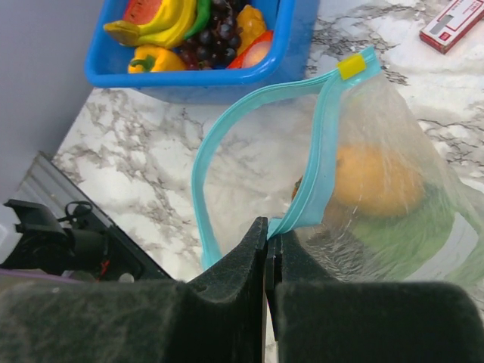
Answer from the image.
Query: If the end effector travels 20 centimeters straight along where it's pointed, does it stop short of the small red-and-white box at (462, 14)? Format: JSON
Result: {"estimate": true}
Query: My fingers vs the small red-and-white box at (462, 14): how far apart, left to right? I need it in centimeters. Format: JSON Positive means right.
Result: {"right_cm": 21.0}
